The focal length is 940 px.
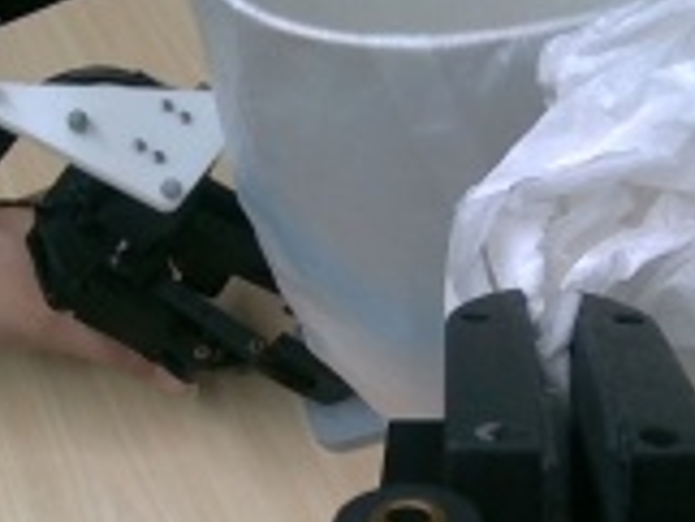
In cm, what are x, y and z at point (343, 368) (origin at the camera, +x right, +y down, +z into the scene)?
(-0.1, 3.5, 30.3)

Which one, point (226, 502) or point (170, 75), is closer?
point (226, 502)

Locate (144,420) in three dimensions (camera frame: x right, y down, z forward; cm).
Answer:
(-8.8, 7.1, 42.4)

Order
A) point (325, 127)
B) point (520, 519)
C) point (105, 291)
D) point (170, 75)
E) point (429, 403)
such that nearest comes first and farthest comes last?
point (520, 519) → point (325, 127) → point (429, 403) → point (105, 291) → point (170, 75)

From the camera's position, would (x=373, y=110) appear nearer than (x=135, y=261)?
Yes

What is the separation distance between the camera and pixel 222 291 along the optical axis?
462 millimetres

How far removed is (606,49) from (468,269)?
43 millimetres

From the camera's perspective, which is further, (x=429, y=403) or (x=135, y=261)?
(x=135, y=261)

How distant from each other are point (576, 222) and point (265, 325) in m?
0.332

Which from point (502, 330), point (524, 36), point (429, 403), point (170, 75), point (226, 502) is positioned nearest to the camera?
point (502, 330)

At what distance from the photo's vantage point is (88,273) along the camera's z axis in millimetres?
352

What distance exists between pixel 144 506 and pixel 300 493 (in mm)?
66

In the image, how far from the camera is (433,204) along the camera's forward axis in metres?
0.204

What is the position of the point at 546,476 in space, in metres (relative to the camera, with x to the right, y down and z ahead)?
(0.016, 0.017, 0.073)

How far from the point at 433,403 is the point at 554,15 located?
153 mm

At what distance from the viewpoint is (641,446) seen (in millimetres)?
71

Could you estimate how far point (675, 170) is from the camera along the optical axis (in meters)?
0.118

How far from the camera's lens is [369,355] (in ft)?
0.892

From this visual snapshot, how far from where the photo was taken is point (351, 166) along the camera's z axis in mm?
208

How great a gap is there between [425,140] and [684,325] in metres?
0.084

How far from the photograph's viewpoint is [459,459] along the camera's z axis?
7.4 cm

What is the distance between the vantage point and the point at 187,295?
369 mm

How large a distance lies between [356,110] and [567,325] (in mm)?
95
